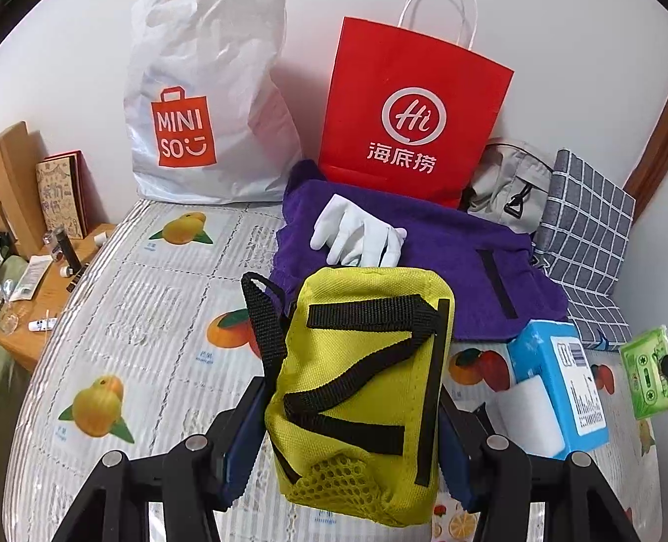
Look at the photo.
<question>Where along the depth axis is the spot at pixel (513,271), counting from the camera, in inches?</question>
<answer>15.3 in</answer>
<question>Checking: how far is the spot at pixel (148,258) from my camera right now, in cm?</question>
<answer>31.9 cm</answer>
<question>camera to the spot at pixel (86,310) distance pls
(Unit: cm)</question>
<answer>25.5 cm</answer>
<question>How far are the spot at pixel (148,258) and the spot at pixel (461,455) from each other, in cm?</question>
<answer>36.9 cm</answer>
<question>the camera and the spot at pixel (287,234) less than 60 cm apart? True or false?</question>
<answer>true</answer>
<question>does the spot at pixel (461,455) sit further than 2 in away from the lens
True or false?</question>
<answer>true</answer>
